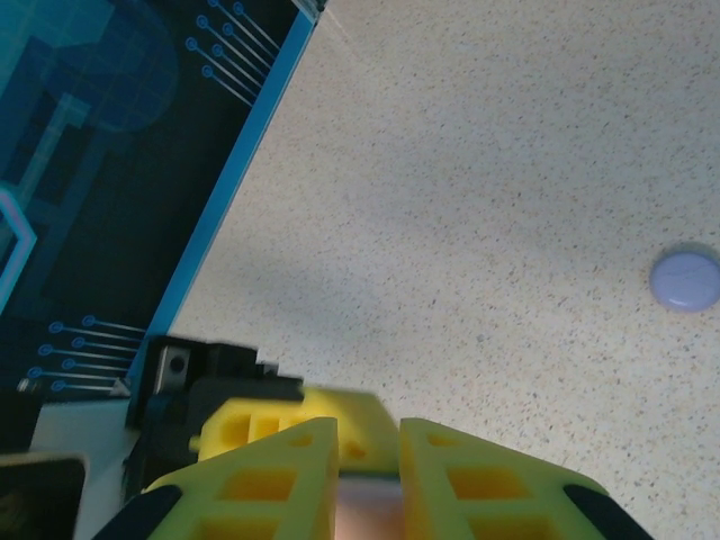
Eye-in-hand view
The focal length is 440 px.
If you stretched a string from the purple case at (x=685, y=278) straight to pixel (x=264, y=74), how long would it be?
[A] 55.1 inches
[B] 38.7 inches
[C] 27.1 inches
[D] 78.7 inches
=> C
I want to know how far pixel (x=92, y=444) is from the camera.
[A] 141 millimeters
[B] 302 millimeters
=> A
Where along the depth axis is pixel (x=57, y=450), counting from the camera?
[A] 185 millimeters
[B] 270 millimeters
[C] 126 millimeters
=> C
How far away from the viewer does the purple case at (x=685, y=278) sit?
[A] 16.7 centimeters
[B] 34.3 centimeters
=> B
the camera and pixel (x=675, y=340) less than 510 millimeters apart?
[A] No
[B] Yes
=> B
